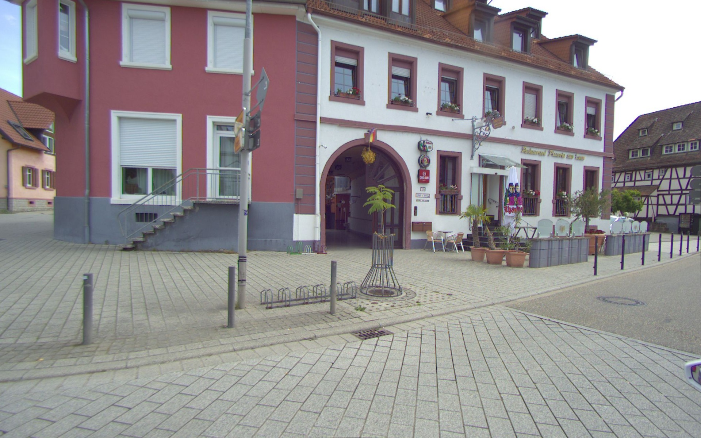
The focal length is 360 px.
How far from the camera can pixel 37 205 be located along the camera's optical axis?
2920cm

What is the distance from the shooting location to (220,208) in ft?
35.4

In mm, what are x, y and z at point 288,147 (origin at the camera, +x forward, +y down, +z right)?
(11937, -2360, -2128)

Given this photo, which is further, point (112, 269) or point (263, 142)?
point (263, 142)

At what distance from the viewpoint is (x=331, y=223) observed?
29.6 metres

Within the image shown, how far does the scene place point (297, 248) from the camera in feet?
39.1

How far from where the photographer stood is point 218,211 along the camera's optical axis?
1073cm

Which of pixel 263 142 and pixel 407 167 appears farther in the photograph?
pixel 407 167

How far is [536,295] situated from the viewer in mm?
6939

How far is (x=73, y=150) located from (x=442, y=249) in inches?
508

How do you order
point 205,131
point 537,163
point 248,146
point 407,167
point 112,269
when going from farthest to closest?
point 537,163 → point 407,167 → point 205,131 → point 112,269 → point 248,146

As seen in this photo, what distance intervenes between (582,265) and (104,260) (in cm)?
1288

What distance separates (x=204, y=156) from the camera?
38.1ft

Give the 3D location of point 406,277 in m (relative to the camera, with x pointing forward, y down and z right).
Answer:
(8.08, 1.20, 1.20)

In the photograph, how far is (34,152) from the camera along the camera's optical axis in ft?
94.9

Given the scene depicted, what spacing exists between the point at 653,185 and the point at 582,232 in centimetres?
3024

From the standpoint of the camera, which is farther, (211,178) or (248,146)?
(211,178)

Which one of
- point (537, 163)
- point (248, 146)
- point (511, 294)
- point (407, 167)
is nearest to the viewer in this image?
point (248, 146)

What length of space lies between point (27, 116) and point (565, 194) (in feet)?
129

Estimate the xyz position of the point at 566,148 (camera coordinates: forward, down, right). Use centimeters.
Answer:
(1744, -341, 1037)

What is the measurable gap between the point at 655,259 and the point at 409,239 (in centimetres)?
863

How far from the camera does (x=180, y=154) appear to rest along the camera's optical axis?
37.9 feet

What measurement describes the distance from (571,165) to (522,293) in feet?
45.0
